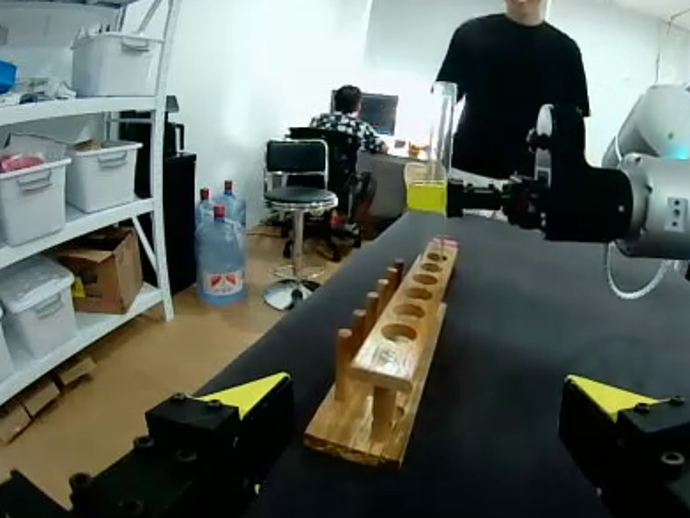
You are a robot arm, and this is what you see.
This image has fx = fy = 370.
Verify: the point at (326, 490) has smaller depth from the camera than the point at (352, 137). Yes.
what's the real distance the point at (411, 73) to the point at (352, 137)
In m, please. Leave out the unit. 1.00
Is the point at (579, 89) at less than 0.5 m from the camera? No.
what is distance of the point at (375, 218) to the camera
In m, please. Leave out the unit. 2.74
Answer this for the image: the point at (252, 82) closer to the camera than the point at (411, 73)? Yes.
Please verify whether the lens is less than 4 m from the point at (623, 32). Yes.
